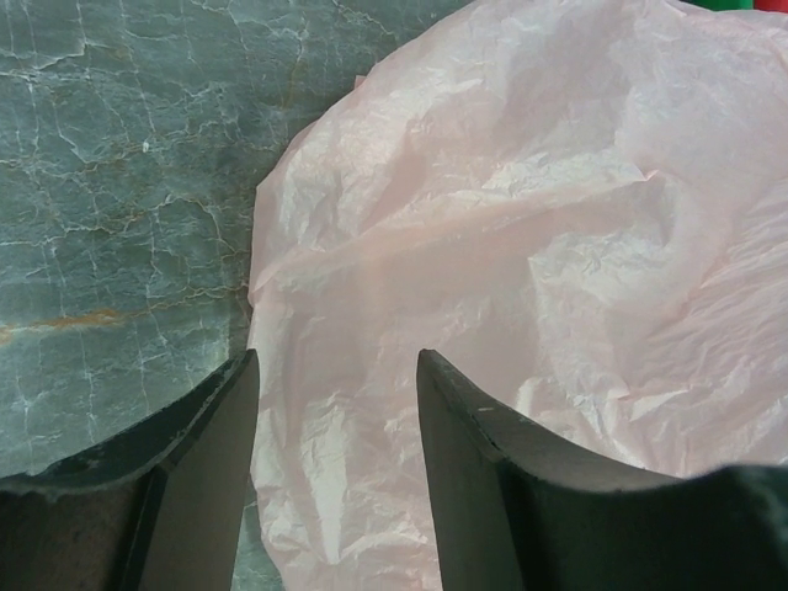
If the hand keeps moving straight where it points, how far until the fingertips are level with the thin pink plastic bag at (559, 209) in meters? Return JSON. -> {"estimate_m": 0.065}
Left/right offset of the thin pink plastic bag at (559, 209) with respect to the end effector in meters? Return JSON. Count right as positive. -> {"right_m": 0.080}
